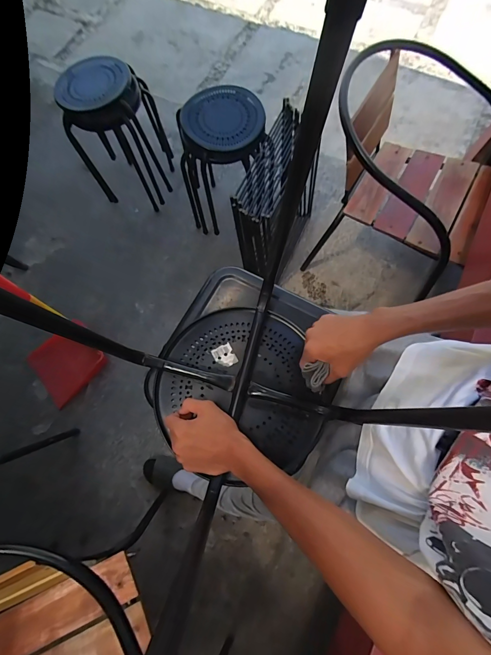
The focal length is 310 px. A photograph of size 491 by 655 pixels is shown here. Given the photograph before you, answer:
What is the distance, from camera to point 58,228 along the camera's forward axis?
4.941ft

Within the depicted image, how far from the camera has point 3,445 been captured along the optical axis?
118.6cm

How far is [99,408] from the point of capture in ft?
4.053

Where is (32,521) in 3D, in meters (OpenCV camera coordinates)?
(-0.738, 0.670, 1.068)

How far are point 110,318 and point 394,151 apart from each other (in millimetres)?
1321

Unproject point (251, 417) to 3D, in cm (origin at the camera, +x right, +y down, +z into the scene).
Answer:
(1.0, 14.5, 49.8)

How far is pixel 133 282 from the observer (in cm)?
138.5

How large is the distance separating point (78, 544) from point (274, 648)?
28.84 inches

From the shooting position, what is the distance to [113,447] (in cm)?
119.7

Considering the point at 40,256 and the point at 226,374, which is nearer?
the point at 226,374

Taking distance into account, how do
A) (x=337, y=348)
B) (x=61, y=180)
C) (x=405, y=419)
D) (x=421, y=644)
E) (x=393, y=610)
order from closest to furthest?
(x=421, y=644) < (x=393, y=610) < (x=405, y=419) < (x=337, y=348) < (x=61, y=180)

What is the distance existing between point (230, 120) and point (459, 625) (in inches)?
49.19

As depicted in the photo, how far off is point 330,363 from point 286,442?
0.147 meters

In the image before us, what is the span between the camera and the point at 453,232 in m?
0.941

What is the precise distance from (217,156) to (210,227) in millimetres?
418

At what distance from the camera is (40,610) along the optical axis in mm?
729

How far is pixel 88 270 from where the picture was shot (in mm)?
1483

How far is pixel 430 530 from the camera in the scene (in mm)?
294

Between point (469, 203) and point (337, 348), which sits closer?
point (337, 348)

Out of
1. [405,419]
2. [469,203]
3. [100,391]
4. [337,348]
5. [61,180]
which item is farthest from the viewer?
[61,180]

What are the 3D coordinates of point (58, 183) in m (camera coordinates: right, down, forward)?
(-0.945, -0.730, 1.561)

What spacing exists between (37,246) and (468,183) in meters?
1.811
